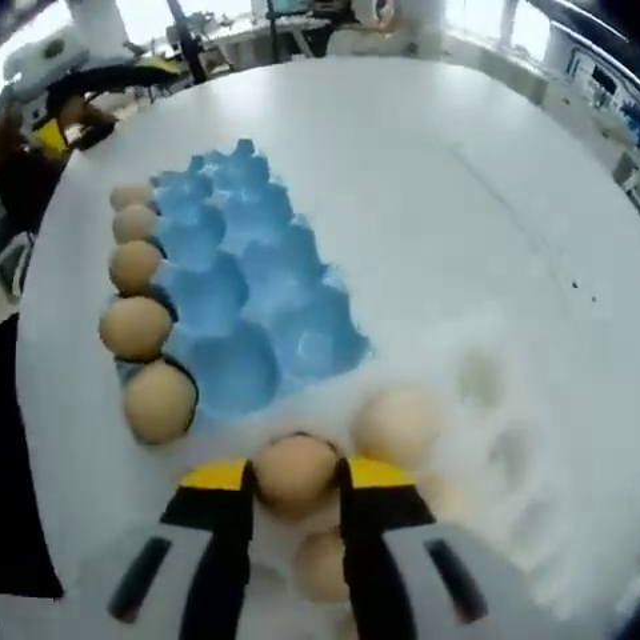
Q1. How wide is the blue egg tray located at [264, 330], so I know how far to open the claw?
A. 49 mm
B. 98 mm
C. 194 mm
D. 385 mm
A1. B

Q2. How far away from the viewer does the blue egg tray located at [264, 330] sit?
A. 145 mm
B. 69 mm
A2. A

